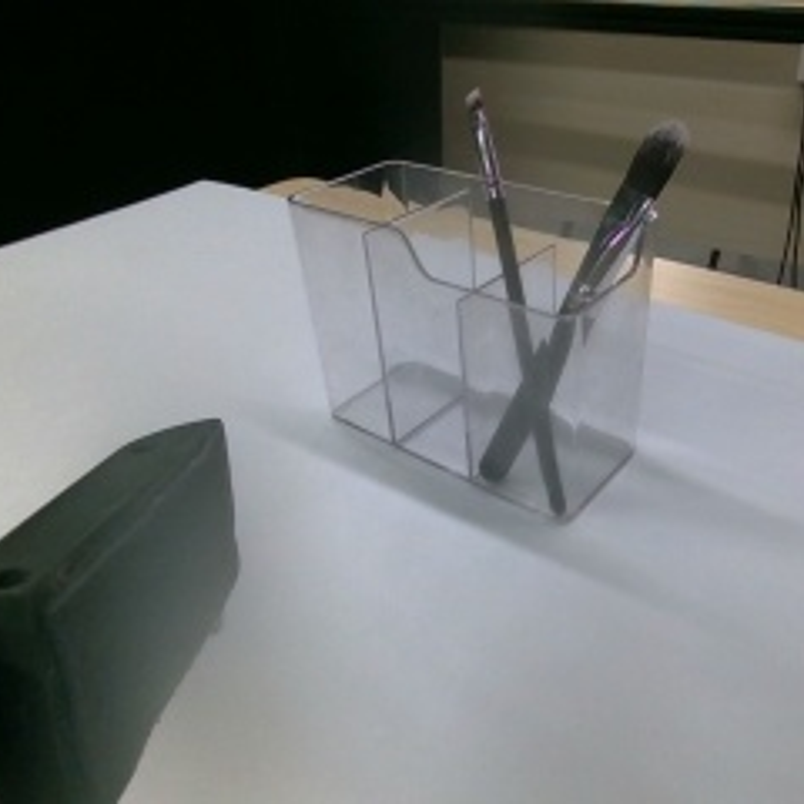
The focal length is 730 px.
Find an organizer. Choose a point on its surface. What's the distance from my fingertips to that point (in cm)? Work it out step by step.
Where the fingertips would meet: at (555, 443), depth ≈ 11.2 cm
Organizer: at (447, 360), depth ≈ 25.6 cm
Ahead = object depth − fingertip depth = 25.6 − 11.2 = 14.4 cm
Right of the fingertips ≈ -2.7 cm
Down from the fingertips ≈ -2.1 cm
Distance = √(ahead² + right² + down²) = √(14.4² + (-2.7)² + (-2.1)²) = 14.8 cm
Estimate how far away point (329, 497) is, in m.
0.282
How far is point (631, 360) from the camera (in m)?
0.264
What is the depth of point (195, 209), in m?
0.569
